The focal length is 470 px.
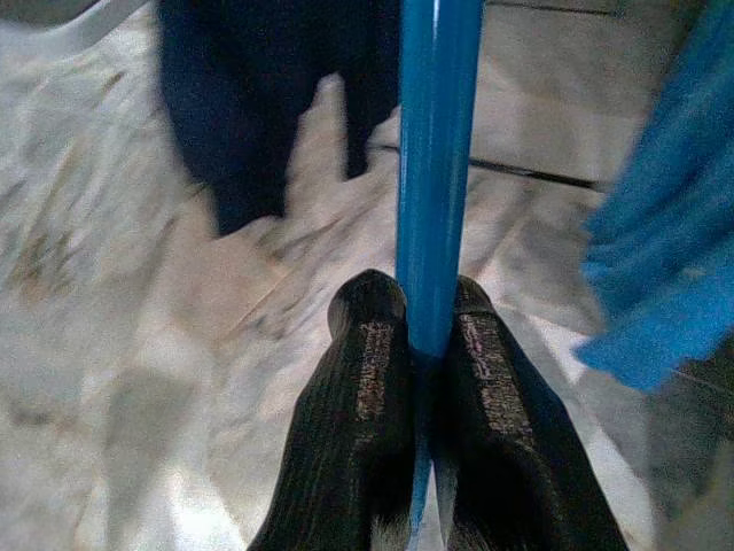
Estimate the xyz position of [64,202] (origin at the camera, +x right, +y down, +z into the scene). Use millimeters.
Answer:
(-683, -152, 1056)

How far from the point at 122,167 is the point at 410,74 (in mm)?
1210

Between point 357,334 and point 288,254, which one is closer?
point 357,334

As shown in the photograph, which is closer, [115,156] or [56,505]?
[56,505]

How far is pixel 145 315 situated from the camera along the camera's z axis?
0.913 meters

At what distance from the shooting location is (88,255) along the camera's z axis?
0.981m

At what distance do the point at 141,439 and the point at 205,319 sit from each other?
234 mm

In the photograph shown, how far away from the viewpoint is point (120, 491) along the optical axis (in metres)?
0.776

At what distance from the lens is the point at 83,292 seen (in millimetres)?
939

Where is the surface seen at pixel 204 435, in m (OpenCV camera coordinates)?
(-0.280, 0.290, 0.810)

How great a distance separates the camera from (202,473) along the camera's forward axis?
30.86 inches

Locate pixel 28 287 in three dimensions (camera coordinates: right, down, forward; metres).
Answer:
(-0.690, 0.037, 0.950)

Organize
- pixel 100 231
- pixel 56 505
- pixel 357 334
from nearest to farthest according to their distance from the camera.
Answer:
pixel 357 334 < pixel 56 505 < pixel 100 231

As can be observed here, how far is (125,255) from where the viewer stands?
3.209ft

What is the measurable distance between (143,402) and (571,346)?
78.7 centimetres

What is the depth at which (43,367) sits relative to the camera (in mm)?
868

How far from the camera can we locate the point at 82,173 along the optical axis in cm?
109.8

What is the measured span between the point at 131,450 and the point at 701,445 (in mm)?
991

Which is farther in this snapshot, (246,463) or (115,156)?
(115,156)

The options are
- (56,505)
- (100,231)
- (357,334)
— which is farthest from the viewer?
(100,231)

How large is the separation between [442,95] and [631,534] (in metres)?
0.939

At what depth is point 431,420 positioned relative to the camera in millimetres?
74
